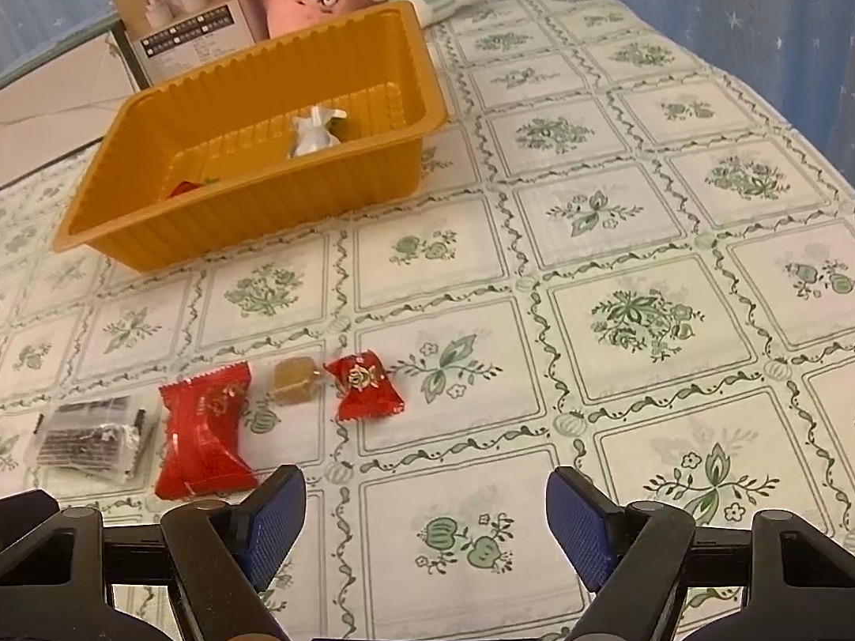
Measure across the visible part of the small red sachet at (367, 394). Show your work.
Physical size ≈ 2.9 cm
Edge pixels: (358, 354), (372, 417)
Apparent size = √((372 − 358)² + (417 − 354)²) = 65 px
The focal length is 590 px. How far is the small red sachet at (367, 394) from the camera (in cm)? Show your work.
Depth = focal length × physical size / apparent size = 590 × 2.9 / 65 = 26.3 cm
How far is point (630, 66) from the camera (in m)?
0.414
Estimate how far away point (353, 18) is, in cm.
43.1
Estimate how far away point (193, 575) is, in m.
0.070
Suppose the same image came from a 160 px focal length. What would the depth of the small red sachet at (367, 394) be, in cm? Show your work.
Depth = focal length × physical size / apparent size = 160 × 2.9 / 65 = 7.1 cm
